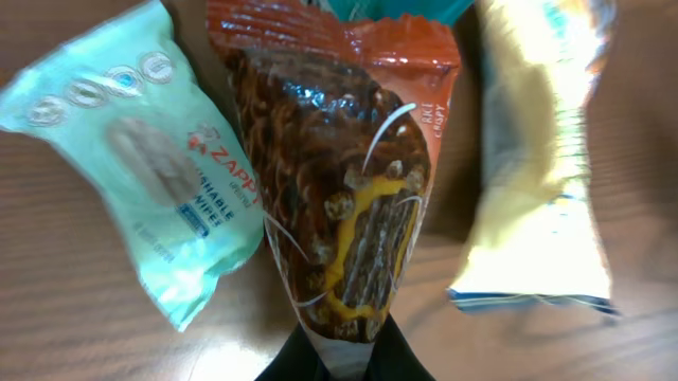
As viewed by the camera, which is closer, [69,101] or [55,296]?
[69,101]

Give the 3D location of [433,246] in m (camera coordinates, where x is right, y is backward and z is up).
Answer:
(0.059, -0.219, -0.035)

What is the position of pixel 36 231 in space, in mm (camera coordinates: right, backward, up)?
(-140, -157, -19)

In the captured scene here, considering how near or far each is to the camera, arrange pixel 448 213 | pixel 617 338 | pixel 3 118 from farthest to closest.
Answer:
pixel 617 338
pixel 448 213
pixel 3 118

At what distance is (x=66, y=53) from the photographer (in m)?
0.146

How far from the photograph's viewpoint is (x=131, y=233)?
0.140 metres

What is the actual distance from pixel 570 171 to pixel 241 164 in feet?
0.505

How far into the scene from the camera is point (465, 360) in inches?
8.69

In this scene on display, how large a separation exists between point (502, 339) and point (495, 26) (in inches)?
7.75

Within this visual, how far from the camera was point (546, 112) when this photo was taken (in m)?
0.168

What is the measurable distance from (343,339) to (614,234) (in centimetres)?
29.6

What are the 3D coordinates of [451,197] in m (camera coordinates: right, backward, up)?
(0.072, -0.225, -0.004)

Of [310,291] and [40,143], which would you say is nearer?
[310,291]

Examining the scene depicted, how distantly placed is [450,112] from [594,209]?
0.472ft

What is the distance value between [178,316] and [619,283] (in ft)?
1.024

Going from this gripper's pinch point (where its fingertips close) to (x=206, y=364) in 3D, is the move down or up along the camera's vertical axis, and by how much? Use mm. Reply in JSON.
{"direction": "down", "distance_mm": 55}

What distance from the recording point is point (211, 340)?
0.578 ft

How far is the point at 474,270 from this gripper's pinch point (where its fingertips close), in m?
0.099

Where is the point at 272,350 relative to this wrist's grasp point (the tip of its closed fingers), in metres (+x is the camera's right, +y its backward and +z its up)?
(-0.036, -0.090, -0.053)

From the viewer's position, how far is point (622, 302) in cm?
26.6

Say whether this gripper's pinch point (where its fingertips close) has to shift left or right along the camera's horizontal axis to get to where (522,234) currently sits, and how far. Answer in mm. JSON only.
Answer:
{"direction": "right", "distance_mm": 89}

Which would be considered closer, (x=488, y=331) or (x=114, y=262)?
(x=114, y=262)

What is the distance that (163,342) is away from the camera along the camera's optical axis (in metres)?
0.170

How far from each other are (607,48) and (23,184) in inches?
15.76

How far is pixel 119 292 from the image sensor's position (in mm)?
165

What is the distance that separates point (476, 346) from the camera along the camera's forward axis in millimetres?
224

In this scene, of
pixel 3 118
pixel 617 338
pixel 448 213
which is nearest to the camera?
pixel 3 118
